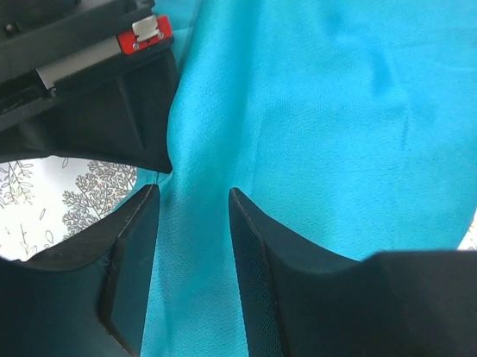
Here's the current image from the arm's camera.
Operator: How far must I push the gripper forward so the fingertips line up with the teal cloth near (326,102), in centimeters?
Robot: 5.1
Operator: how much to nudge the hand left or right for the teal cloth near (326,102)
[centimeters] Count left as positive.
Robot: -7.0
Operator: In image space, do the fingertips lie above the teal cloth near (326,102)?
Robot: no
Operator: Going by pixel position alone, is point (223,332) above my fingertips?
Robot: no
